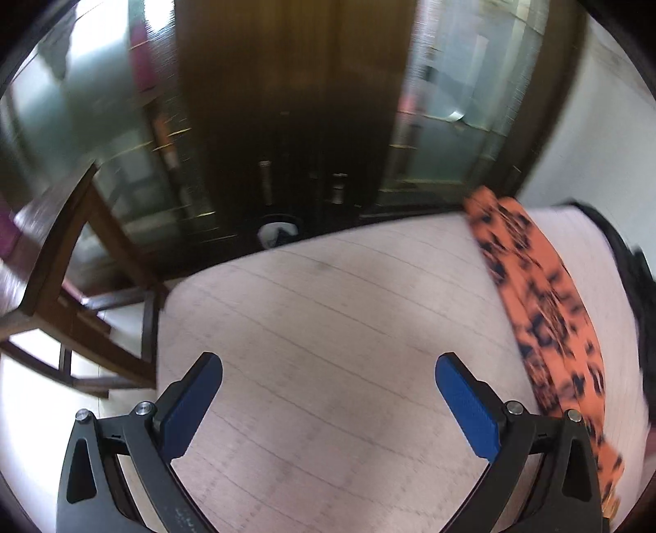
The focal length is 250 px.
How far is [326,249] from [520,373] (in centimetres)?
19.9

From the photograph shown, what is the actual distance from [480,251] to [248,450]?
0.262 metres

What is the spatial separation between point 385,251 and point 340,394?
0.124 metres

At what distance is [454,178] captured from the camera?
62.8 centimetres

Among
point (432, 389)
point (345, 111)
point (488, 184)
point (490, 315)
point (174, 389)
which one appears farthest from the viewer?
point (488, 184)

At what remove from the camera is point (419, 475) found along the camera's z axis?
0.369 feet

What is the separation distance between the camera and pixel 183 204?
48.7cm

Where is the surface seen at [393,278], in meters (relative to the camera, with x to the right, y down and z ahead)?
(0.054, -0.002, 0.197)

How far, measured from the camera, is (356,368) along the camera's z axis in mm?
157

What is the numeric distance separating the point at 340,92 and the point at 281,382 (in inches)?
18.57

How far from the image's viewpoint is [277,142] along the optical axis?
433 mm

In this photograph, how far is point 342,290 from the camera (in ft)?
0.625

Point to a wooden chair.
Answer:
[74, 287]

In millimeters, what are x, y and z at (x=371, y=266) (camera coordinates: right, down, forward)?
(37, -12, 204)

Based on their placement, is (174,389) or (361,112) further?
(361,112)

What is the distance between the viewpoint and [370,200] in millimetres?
633

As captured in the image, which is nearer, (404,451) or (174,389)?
(174,389)

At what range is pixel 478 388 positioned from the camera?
74mm
